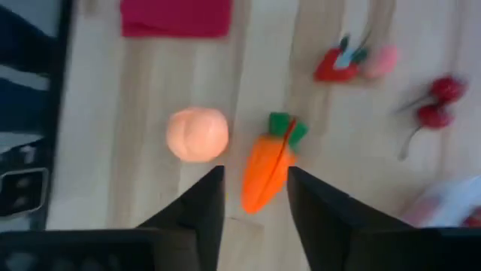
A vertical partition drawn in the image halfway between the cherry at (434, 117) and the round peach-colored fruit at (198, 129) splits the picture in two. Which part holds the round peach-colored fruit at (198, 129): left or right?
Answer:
left
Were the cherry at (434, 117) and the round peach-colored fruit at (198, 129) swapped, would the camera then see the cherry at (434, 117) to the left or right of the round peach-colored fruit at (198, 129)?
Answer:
left
